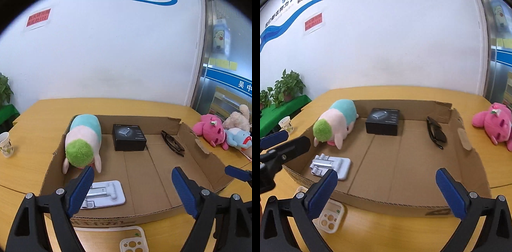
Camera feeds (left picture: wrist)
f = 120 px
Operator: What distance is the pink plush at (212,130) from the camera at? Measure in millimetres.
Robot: 454
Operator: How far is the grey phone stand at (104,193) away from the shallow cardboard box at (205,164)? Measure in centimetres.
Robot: 32.6
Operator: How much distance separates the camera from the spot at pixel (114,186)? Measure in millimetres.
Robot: 245
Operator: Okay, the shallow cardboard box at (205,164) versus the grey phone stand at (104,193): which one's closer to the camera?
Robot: grey phone stand
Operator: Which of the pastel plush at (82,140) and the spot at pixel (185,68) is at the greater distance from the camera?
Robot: spot at pixel (185,68)
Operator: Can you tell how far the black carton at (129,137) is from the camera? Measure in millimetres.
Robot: 371
